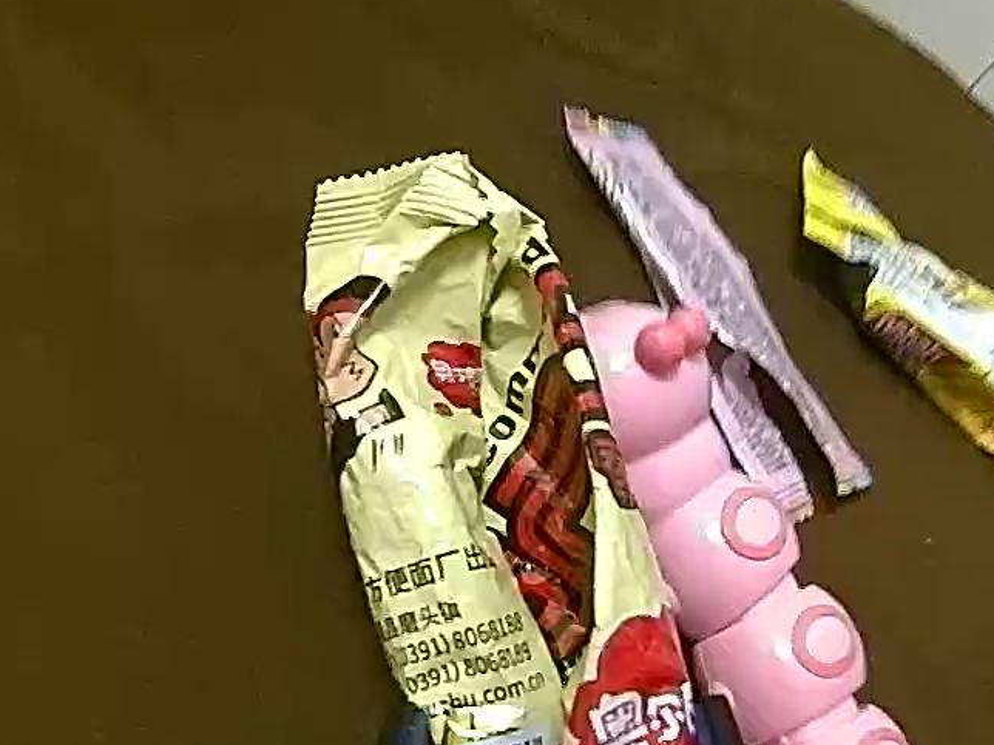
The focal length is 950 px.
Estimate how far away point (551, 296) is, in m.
0.125
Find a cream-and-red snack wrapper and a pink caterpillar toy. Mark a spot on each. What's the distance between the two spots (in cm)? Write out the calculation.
Cream-and-red snack wrapper: at (513, 582), depth: about 11.3 cm
Pink caterpillar toy: at (778, 651), depth: about 15.9 cm
Gap in the image plane: about 4.7 cm
Depth gap = 15.9 - 11.3 = 4.6 cm
Distance = sqrt(gap in the image plane^2 + depth gap^2) = sqrt(4.7^2 + 4.6^2) = 6.6 cm
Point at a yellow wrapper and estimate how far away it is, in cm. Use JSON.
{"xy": [942, 324], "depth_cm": 25.3}
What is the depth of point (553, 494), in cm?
11.8
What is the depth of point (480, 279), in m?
0.128
